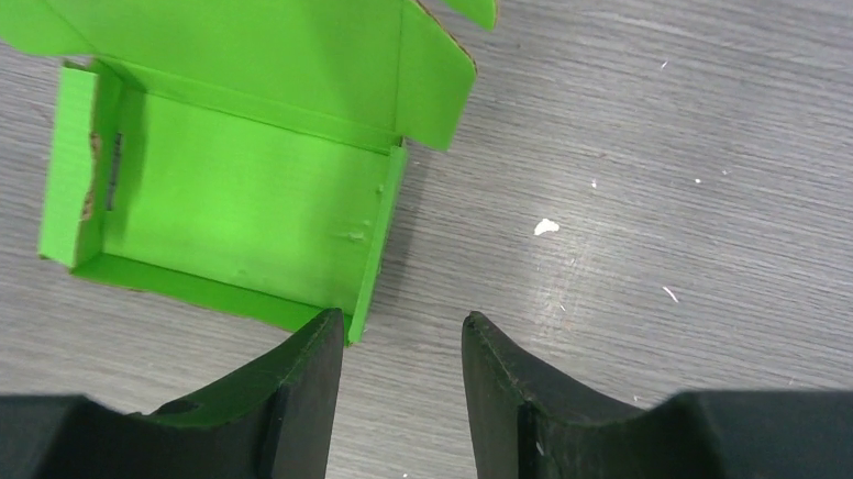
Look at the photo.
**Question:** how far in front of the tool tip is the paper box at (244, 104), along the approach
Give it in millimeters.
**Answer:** 88 millimeters.

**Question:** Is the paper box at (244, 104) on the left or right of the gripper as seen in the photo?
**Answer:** Left.

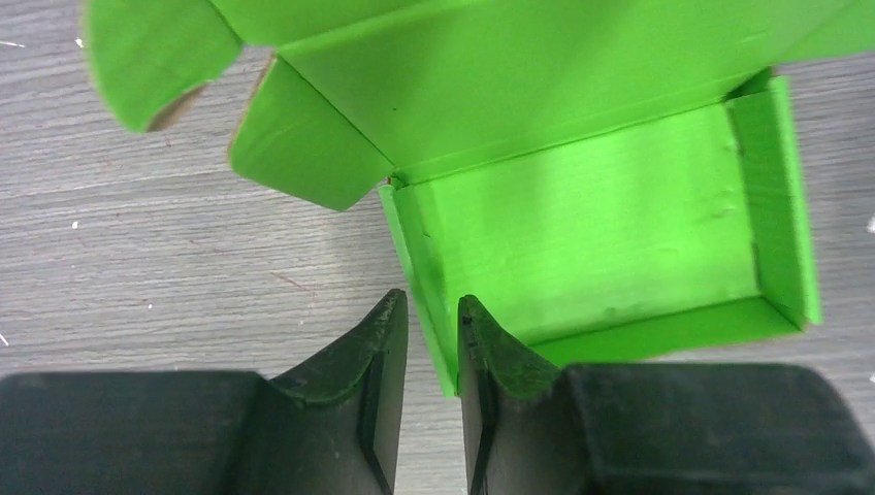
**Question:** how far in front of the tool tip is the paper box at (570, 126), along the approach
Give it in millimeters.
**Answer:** 42 millimeters.

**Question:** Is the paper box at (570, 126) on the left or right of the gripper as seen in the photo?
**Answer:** Right.

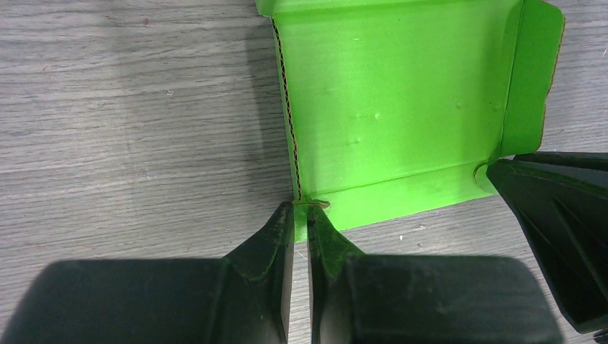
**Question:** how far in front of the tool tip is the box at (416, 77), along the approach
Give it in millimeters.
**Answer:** 42 millimeters.

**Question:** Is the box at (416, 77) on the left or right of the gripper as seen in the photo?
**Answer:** Right.

